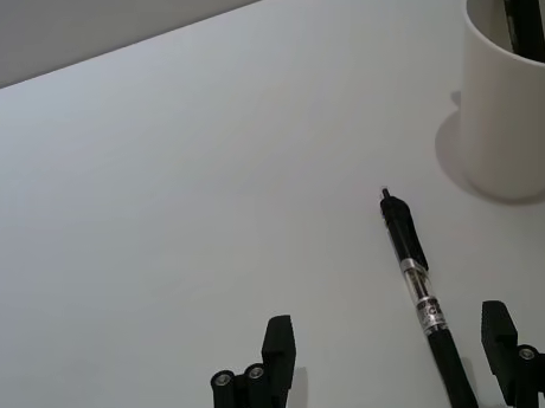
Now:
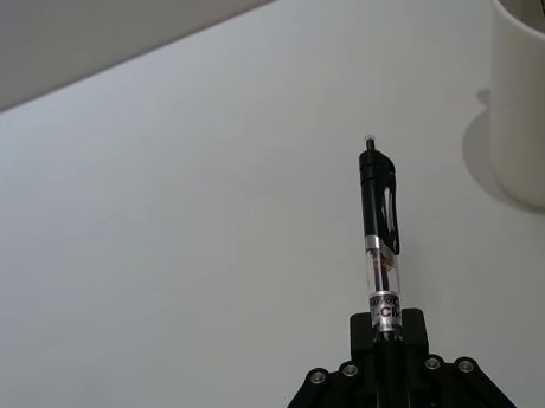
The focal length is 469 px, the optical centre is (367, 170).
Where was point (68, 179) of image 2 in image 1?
[71, 159]
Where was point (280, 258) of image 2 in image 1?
[270, 236]
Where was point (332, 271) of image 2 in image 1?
[317, 249]
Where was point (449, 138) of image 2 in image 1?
[425, 136]
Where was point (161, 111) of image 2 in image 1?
[160, 100]
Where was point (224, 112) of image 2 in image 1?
[219, 104]
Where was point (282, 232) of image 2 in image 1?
[273, 213]
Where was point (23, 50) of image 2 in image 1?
[28, 36]
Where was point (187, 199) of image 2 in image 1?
[185, 181]
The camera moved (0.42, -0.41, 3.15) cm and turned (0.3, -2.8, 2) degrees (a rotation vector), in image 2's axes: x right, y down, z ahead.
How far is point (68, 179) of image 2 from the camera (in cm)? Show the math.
In image 1: (71, 159)
Lens distortion: small
Without the rotation = (71, 159) rotated by (-0.3, 2.8, -2) degrees = (102, 171)
Shift in x = 102 - 68 = 34 px
Pixels from centre = 102 - 367 = -265 px
Depth = (focal length * move right - pixels from centre * move ahead) / shift = (469 * 0.42 - (-265) * 3.15) / 34 = (196.98 - (-834.75)) / 34 = 1031.73 / 34 = 30.3 cm
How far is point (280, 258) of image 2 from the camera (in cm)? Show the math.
In image 1: (270, 236)
Lens distortion: small
Without the rotation = (270, 236) rotated by (-0.3, 2.8, -2) degrees = (296, 241)
Shift in y = 241 - 258 = -17 px
Pixels from centre = 241 - 170 = 71 px
Depth = (focal length * move down - pixels from centre * move ahead) / shift = (469 * (-0.41) - 71 * 3.15) / (-17) = (-192.29 - 223.65) / (-17) = -415.94 / (-17) = 24.5 cm
